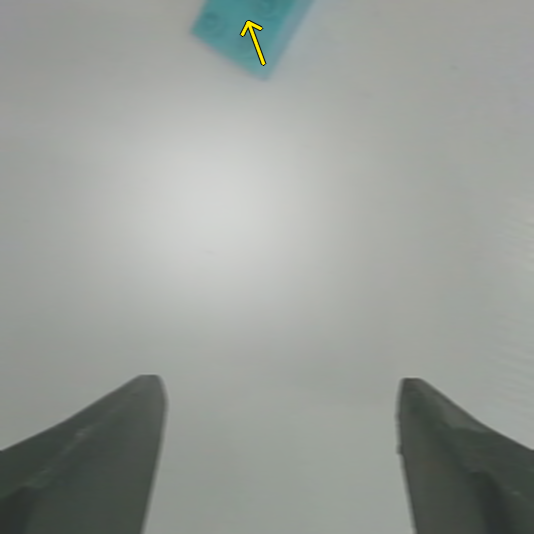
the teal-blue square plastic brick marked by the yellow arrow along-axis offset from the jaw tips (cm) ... 15
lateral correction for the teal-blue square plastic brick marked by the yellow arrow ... left
